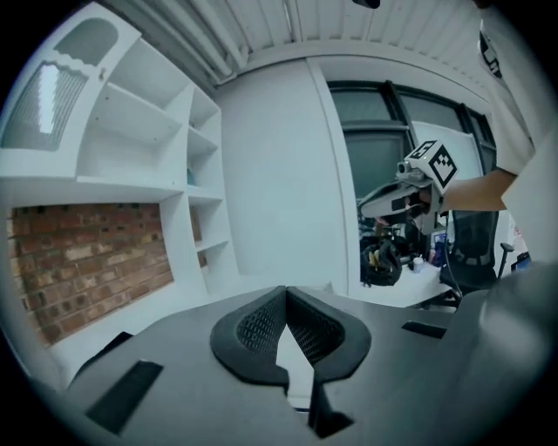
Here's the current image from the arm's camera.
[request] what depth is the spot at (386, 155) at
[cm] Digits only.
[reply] 117.6
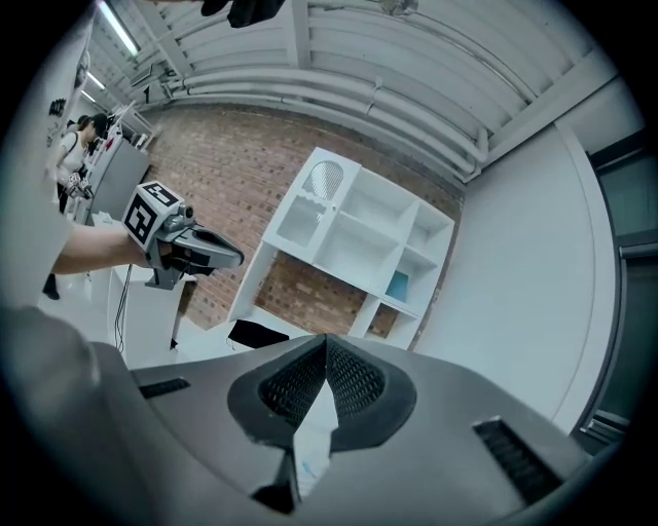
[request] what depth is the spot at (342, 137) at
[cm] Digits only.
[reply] 118.9
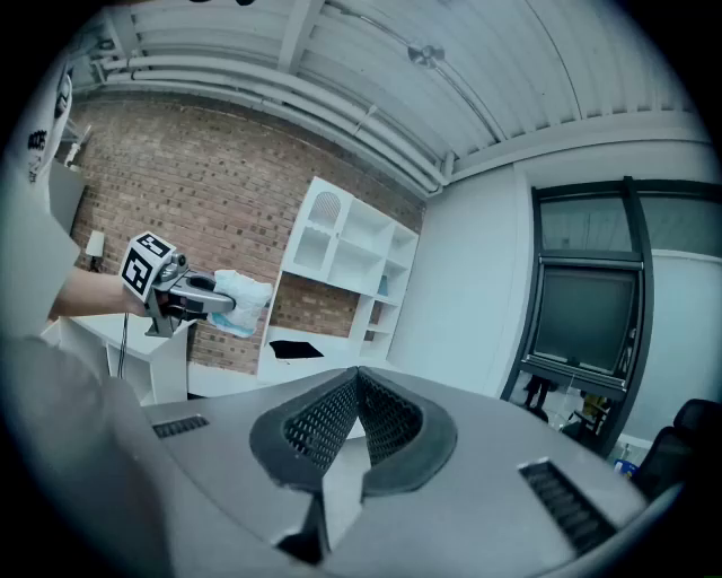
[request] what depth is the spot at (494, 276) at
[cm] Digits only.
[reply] 109.9
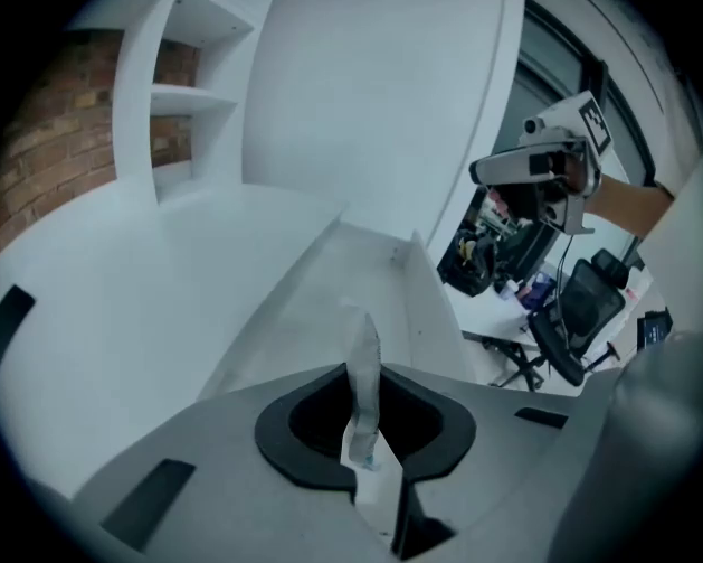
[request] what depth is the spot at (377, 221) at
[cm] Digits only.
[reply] 76.9
